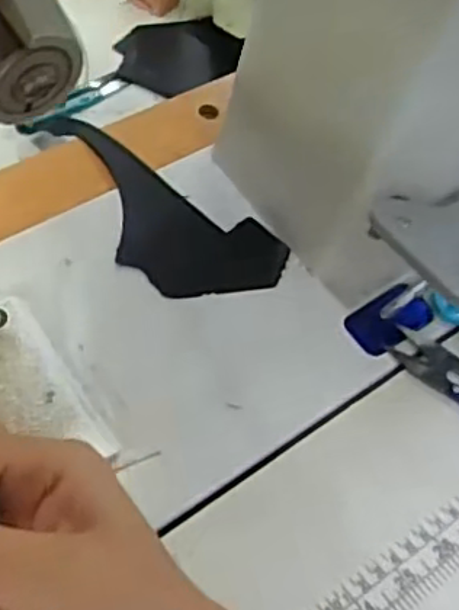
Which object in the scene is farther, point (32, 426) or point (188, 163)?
point (188, 163)

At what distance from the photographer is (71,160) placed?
0.50m

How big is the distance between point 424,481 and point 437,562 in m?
0.04

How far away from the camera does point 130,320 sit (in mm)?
454

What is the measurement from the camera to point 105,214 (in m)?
0.49

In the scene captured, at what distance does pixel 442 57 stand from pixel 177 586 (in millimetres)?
233

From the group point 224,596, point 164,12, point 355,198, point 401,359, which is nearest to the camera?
point 224,596

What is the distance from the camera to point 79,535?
226 mm

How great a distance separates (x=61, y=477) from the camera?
23.9cm

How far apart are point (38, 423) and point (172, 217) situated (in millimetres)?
155

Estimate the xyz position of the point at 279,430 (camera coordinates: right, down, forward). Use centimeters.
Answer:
(2.6, 6.5, 44.7)

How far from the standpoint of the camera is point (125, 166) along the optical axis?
1.666ft

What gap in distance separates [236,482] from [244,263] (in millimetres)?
132

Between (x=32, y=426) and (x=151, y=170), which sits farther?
(x=151, y=170)

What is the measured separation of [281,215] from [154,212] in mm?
76

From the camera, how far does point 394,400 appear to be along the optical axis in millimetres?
459

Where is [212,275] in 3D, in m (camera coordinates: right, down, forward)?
(-0.010, -0.017, 0.479)

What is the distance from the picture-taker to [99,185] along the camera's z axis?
497mm

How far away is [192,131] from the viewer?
0.54m

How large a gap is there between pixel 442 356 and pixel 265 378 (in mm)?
108

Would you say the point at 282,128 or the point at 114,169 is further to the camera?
the point at 114,169

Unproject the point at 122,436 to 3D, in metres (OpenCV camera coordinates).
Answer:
(-0.054, 0.065, 0.422)

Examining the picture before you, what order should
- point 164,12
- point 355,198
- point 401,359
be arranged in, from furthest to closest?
point 164,12
point 401,359
point 355,198
